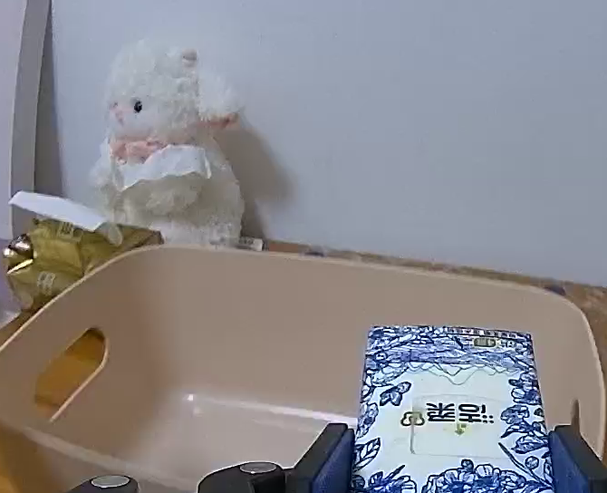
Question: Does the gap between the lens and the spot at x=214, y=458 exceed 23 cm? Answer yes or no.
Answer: yes

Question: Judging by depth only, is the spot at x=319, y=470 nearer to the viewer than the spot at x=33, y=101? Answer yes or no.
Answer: yes

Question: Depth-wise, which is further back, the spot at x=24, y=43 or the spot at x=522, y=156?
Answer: the spot at x=24, y=43

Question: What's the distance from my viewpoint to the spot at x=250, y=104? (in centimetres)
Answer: approx. 71.8 cm

